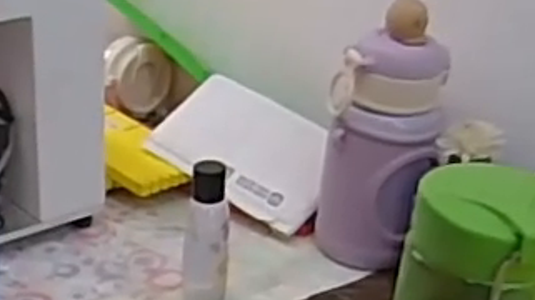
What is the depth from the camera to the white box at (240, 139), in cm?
83.5
